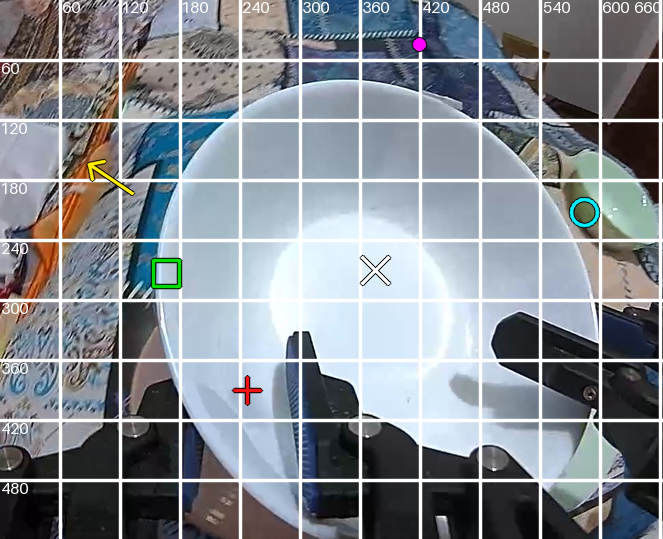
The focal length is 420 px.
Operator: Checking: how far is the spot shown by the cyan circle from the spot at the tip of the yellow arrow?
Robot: 60 cm
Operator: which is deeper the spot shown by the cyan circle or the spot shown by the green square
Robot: the spot shown by the cyan circle
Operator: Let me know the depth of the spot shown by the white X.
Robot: 16 cm
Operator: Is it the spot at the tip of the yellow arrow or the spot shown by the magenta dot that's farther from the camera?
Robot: the spot shown by the magenta dot
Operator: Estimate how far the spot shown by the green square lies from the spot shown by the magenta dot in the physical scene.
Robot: 74 cm
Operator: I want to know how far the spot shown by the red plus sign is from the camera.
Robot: 12 cm
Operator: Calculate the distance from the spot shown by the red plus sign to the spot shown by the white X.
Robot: 7 cm
